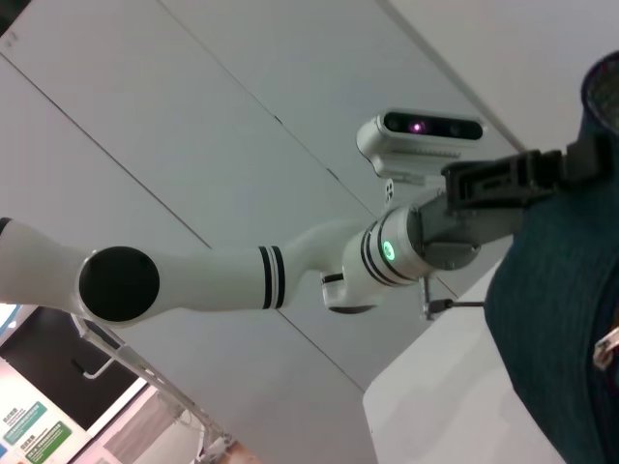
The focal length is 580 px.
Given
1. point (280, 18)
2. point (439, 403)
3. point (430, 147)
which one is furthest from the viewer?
point (280, 18)

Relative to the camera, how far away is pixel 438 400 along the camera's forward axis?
570 mm

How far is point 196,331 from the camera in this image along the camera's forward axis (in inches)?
58.64

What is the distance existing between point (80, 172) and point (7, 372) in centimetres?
363.9

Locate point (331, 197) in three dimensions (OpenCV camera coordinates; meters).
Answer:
(0.037, -0.089, 1.411)

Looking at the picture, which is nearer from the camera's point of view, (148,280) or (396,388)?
(148,280)

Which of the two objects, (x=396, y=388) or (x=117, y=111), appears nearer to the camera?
(x=396, y=388)

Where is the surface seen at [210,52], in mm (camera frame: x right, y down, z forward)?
(-239, -413, 1337)

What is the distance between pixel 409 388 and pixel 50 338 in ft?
13.811

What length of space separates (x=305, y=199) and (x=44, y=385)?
3761mm

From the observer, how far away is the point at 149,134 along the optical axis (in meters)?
1.376

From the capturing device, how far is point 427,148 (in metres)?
0.409

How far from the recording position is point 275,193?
1.412 m

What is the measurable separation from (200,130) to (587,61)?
85.6cm

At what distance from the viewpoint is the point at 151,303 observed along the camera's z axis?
48.3 cm

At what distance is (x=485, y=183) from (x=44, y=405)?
4.835 metres

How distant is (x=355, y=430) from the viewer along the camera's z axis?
158.2cm

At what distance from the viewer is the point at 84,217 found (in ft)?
4.633

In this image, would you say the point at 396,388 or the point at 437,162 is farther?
the point at 396,388

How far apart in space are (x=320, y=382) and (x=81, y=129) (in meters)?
0.861

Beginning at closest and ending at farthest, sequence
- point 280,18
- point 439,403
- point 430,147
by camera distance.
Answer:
point 430,147
point 439,403
point 280,18

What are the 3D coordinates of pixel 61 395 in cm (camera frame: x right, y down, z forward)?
(-189.3, 120.4, 440.2)

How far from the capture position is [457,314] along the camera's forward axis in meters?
0.687
